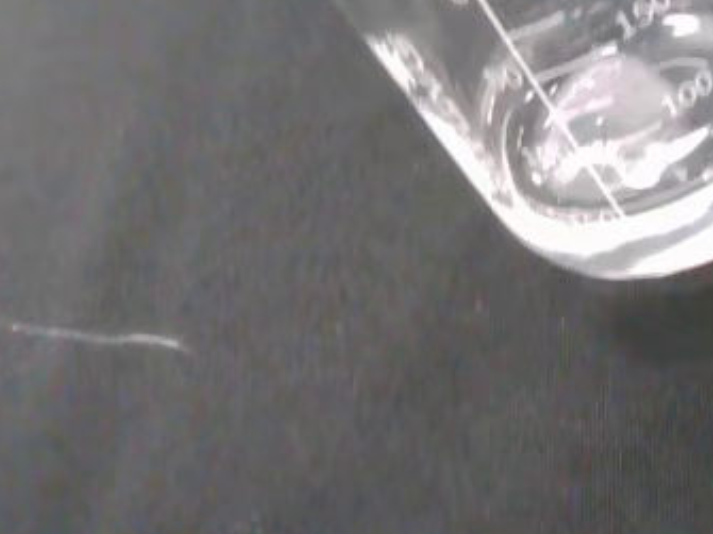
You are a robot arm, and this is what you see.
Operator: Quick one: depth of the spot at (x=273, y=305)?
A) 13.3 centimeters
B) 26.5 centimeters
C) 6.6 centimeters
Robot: B
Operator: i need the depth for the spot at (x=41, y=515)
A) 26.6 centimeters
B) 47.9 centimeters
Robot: A
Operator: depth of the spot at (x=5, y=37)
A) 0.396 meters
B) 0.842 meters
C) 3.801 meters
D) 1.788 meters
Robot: A
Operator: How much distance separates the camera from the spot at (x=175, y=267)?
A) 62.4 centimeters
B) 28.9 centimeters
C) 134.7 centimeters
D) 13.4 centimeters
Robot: B
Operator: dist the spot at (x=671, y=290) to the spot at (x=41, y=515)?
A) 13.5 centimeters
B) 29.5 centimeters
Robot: A
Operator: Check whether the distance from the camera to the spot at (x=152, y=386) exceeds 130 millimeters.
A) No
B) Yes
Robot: B
